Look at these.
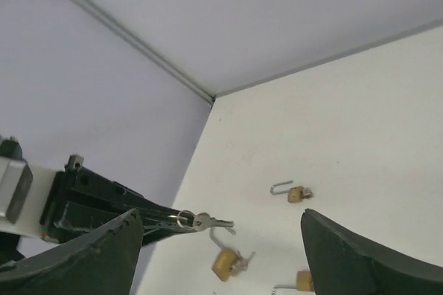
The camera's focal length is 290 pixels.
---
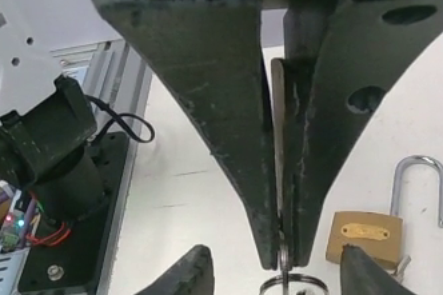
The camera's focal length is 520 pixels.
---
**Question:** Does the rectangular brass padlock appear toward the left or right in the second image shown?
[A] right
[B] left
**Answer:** A

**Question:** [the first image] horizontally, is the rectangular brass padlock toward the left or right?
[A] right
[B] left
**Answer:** A

